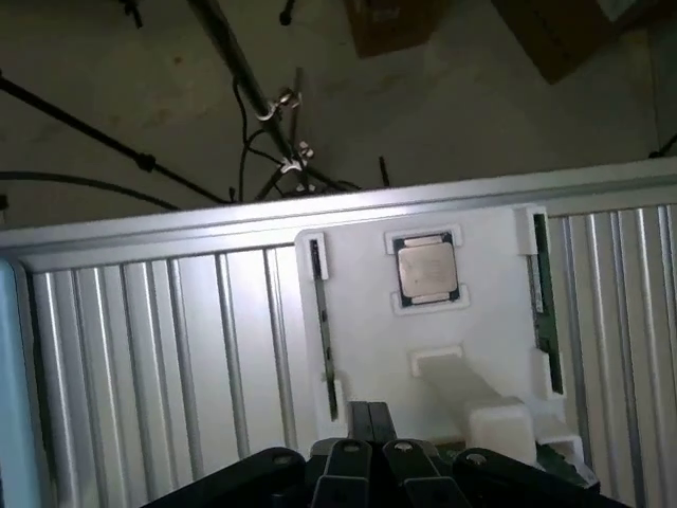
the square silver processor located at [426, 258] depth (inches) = 12.3
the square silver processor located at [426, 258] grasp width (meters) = 0.042
